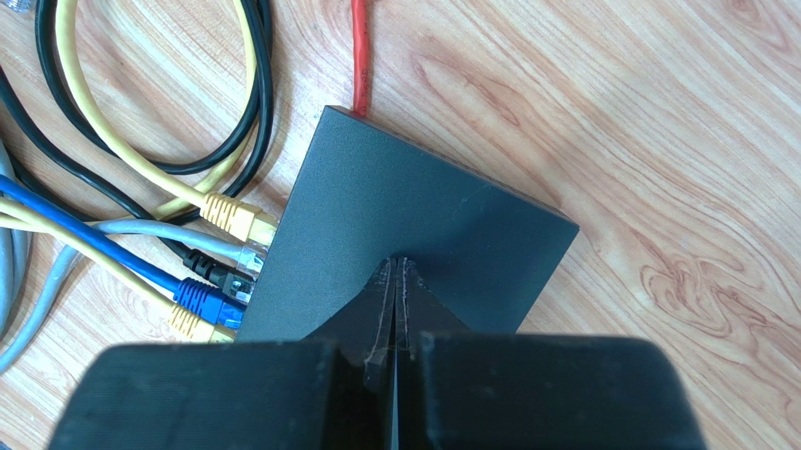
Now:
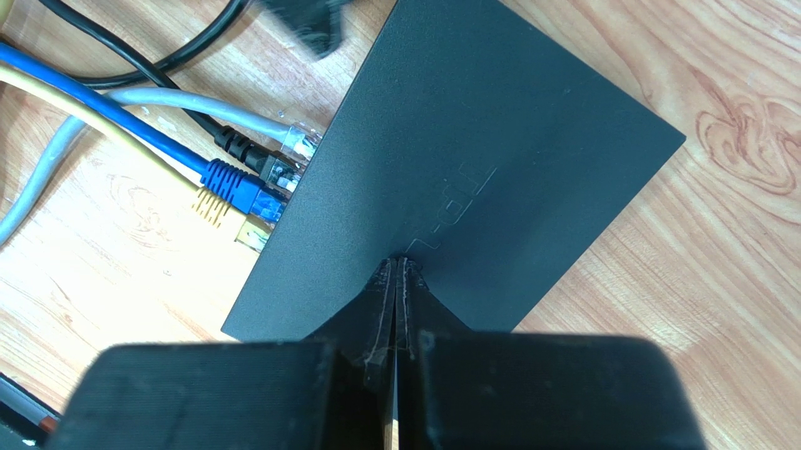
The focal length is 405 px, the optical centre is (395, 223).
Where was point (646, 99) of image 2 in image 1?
[596, 252]
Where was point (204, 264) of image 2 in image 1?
hidden
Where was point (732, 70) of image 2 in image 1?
[668, 233]
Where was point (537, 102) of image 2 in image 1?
[492, 275]
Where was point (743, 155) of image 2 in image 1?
[683, 302]
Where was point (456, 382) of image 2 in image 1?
on the gripper
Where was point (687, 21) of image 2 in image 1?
[626, 193]
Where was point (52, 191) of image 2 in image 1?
[60, 306]
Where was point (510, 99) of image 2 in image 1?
[469, 272]
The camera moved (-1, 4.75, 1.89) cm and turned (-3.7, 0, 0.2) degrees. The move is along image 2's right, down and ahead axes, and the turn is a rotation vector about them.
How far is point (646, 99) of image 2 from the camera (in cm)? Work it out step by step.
In image 1: (596, 252)
Lens distortion: small
Without the rotation = (596, 252) rotated by (3.7, 0, -0.2) degrees = (596, 225)
Parallax in y = 225 − 99 = 126 px
Pixels from centre = 225 − 223 = 2 px
Depth = (focal length × move down − pixels from centre × move ahead) ÷ parallax = (405 × 4.75 − 2 × 1.89) ÷ 126 = (1923.75 − 3.78) ÷ 126 = 1919.97 ÷ 126 = 15.2 cm
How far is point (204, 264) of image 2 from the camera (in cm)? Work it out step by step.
In image 1: hidden, so can't triangulate
Depth ≈ 20.0 cm
